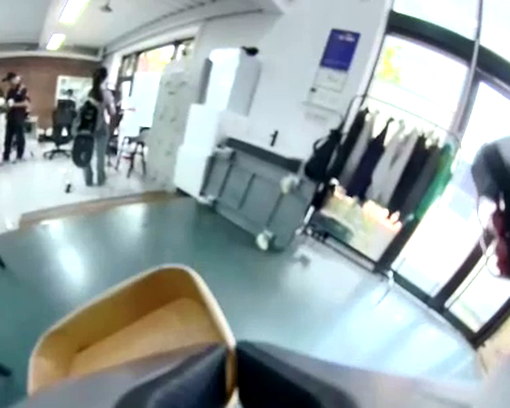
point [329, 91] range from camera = 6.0 feet
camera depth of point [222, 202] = 6.6 feet
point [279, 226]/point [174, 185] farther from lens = Point [174, 185]
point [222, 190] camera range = 6.6 feet
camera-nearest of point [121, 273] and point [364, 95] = Point [121, 273]
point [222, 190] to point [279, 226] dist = 2.3 feet
